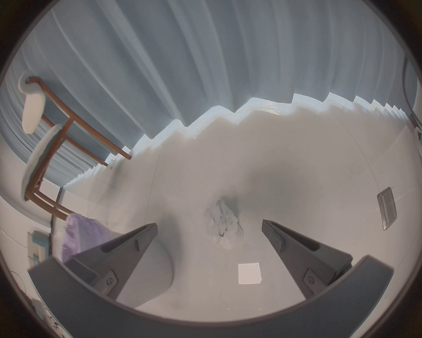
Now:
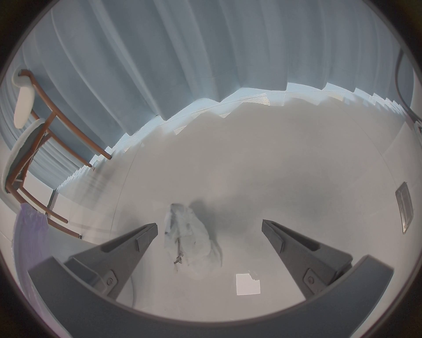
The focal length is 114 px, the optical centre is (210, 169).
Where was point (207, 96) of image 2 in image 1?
[222, 104]
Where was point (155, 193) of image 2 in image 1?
[186, 191]
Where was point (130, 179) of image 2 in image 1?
[158, 179]
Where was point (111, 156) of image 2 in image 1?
[131, 156]
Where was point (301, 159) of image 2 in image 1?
[299, 165]
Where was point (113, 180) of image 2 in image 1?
[139, 180]
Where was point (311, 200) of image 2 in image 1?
[305, 195]
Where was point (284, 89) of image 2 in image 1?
[290, 100]
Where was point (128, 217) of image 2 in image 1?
[162, 211]
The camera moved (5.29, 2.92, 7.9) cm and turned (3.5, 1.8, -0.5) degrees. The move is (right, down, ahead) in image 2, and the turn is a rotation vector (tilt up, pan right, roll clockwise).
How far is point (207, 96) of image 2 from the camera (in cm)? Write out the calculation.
Same point in image 1: (222, 104)
Lens distortion: too large to triangulate
Depth ≈ 39.3 cm
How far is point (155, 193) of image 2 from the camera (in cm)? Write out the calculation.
Same point in image 1: (186, 191)
Lens distortion: too large to triangulate
Depth ≈ 27.1 cm
